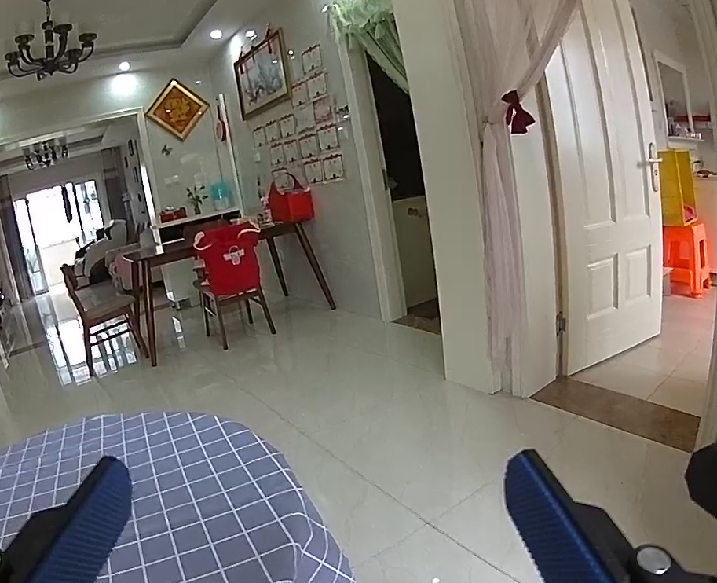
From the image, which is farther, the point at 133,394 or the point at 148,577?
the point at 133,394

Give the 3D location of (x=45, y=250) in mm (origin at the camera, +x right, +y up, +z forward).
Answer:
(-3423, 514, 4506)

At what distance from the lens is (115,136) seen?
469.1 centimetres

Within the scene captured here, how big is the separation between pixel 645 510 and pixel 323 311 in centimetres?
274.5

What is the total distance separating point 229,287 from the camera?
309.0 cm

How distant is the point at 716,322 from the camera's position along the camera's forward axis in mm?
1153

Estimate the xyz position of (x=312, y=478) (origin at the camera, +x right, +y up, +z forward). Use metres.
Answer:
(-0.154, -0.648, 1.579)

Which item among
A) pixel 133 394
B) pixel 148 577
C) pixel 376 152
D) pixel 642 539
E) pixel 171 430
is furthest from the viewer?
pixel 376 152

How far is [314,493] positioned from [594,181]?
170.4 cm

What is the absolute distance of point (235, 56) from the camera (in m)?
3.93

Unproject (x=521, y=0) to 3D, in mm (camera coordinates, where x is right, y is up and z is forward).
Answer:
(643, 1121, 1537)

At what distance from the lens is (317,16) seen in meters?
2.93

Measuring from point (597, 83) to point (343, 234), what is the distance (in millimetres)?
1982

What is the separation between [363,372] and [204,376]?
3.079ft

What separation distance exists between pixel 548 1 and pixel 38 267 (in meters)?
5.17

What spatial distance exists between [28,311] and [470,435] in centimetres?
468.8

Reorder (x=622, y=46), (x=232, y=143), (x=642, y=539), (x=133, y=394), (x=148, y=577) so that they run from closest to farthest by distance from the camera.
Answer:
(x=148, y=577), (x=642, y=539), (x=622, y=46), (x=133, y=394), (x=232, y=143)

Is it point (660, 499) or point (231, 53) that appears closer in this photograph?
point (660, 499)

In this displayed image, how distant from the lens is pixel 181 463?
494 mm

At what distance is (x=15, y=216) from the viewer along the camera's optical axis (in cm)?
426.0

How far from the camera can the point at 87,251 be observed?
15.015 ft

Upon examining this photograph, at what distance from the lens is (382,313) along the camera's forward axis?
322.4 centimetres

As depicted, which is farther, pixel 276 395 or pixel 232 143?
pixel 232 143
